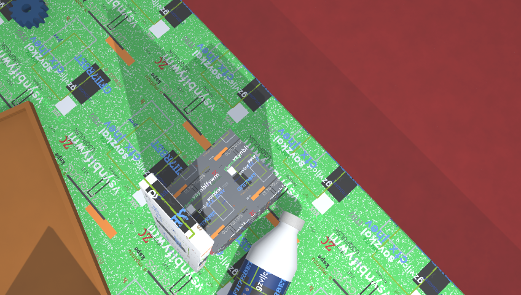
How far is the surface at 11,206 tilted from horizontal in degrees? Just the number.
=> 0
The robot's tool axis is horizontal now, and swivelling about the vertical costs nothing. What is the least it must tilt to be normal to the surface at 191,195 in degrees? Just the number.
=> 90
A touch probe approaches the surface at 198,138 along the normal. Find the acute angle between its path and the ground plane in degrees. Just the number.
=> 90
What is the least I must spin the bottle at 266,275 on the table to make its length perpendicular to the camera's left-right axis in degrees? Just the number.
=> 26
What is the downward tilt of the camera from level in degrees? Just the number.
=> 79
